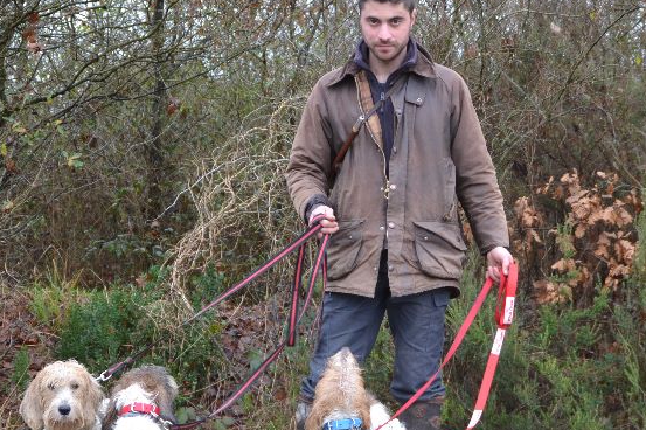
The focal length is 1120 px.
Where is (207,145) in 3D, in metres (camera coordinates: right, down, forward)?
(-1.17, -0.70, 11.37)

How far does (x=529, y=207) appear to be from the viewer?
27.6 ft

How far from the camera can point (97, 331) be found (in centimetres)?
843

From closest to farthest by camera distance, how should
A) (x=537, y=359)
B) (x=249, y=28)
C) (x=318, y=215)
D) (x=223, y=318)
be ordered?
(x=318, y=215)
(x=537, y=359)
(x=223, y=318)
(x=249, y=28)

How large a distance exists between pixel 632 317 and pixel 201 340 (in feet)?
10.4

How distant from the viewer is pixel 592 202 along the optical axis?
7880 mm

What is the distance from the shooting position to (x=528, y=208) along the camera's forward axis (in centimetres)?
836

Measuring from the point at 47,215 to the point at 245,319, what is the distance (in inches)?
148

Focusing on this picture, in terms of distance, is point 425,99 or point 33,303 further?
point 33,303

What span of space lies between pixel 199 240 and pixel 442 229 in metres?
3.54

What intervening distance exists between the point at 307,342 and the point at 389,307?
208cm

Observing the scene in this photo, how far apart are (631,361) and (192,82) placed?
557 cm

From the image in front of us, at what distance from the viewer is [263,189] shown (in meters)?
8.78

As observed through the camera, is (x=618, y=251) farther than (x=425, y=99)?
Yes

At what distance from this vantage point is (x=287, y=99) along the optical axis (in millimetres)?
9041

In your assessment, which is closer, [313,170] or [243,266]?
[313,170]

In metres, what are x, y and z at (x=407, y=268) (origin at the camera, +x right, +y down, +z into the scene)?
(0.41, 0.26, 5.48)

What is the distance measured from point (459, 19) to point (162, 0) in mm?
3082

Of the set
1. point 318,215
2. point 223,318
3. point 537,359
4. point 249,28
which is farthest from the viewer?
point 249,28

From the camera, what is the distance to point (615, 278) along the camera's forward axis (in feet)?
25.6

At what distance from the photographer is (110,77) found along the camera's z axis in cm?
1058

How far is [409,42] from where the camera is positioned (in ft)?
18.6

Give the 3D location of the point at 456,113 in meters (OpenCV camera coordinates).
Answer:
(0.68, -0.51, 5.71)
